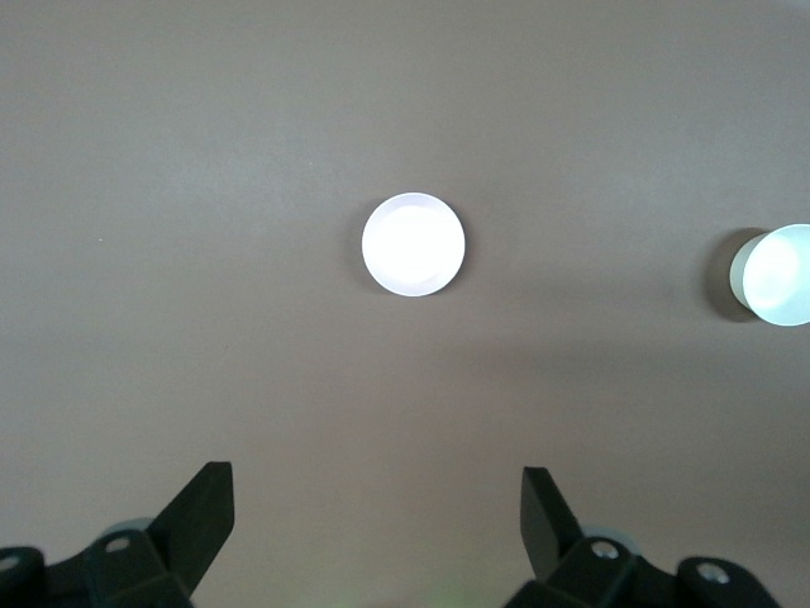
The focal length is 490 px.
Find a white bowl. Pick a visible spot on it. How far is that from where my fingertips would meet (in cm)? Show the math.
Where the fingertips would meet: pixel (378, 495), depth ≈ 16.4 cm
White bowl: pixel (775, 275), depth ≈ 59.5 cm
Forward = object depth − fingertip depth = 59.5 − 16.4 = 43.1 cm
Right of the fingertips ≈ 45.9 cm
Down from the fingertips ≈ -10.4 cm
Distance = √(forward² + right² + down²) = √(43.1² + 45.9² + (-10.4)²) = 63.8 cm
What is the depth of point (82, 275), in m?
0.624
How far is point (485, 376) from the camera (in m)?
0.635
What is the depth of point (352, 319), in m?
0.628
